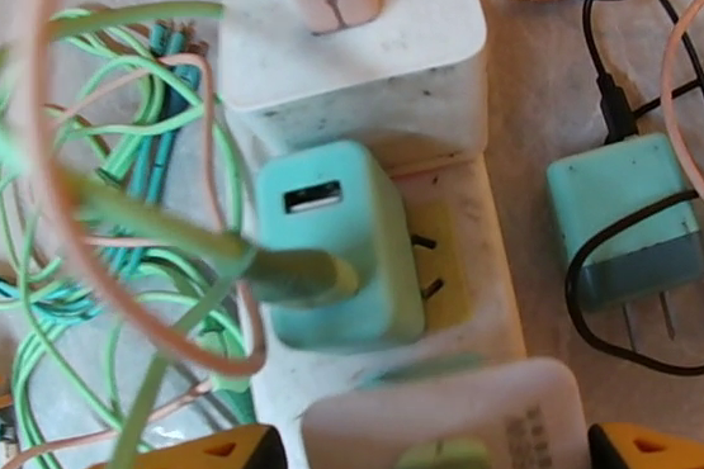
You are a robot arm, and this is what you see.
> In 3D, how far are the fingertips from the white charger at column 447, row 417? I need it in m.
Approximately 0.009 m.
